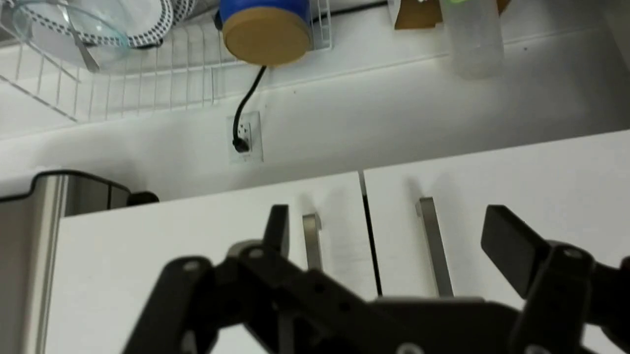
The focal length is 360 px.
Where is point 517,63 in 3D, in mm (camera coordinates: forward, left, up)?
(698, -387, 222)

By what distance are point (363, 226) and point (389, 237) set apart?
0.027 m

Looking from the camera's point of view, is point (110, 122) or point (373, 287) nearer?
point (373, 287)

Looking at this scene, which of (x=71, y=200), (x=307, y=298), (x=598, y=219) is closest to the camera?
(x=307, y=298)

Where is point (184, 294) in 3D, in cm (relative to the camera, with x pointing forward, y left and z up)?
(9.5, 3.5, -3.0)

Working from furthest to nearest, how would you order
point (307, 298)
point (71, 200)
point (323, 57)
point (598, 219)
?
point (323, 57), point (71, 200), point (598, 219), point (307, 298)

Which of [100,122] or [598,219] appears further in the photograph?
[100,122]

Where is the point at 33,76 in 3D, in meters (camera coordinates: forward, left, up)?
(0.806, 0.633, 0.227)

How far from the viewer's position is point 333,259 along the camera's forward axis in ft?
1.158

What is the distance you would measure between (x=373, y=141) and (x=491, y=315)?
24.30 inches

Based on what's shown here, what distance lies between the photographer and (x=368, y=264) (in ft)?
1.138

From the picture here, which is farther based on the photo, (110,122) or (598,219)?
(110,122)

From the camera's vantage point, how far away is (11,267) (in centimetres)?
51.0

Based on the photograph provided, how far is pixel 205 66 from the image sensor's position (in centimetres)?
77.2

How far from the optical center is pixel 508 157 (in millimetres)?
352

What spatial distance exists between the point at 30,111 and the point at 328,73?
677 millimetres

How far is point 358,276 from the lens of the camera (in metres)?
0.346

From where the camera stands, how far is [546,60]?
0.692 meters

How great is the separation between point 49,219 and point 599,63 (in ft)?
3.186

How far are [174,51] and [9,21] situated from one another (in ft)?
0.916

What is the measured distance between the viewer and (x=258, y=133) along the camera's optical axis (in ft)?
2.401

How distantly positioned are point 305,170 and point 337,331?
2.045 feet

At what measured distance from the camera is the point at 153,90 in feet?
2.563
